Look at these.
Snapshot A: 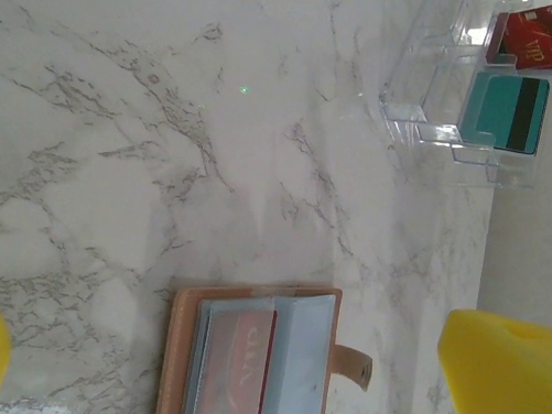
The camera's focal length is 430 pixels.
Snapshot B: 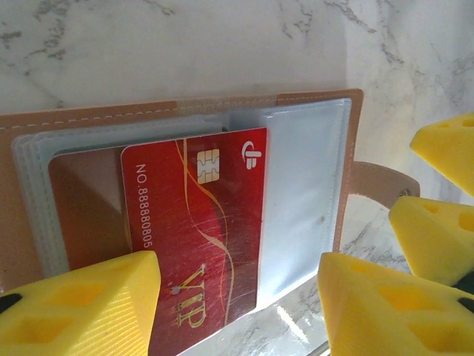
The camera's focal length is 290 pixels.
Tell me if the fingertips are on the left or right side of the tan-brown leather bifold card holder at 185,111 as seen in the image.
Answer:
right
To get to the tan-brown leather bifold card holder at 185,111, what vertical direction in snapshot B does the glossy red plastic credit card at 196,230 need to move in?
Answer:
up
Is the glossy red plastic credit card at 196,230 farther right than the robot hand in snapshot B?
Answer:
no
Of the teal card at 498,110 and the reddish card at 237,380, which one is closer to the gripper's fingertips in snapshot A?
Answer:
the reddish card
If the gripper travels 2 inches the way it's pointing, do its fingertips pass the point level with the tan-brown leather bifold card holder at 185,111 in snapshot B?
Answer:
yes
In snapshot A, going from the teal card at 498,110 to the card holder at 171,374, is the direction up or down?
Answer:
down
